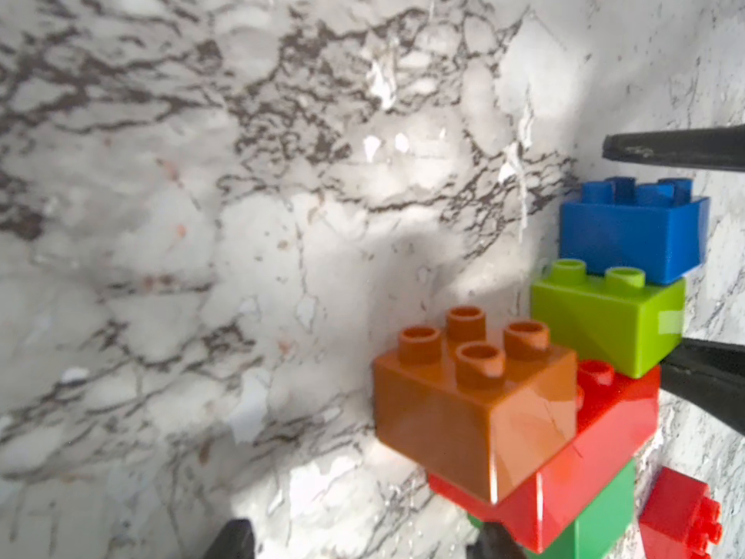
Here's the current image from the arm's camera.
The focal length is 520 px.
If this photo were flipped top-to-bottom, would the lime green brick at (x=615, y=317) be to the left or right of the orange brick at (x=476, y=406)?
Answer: right
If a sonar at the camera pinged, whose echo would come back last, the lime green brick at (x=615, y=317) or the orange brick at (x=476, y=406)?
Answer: the lime green brick
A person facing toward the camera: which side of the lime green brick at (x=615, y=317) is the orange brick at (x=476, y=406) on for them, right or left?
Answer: right
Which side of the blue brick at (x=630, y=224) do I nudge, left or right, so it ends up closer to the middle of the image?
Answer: right
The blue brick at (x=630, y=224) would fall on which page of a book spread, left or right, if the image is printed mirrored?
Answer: left
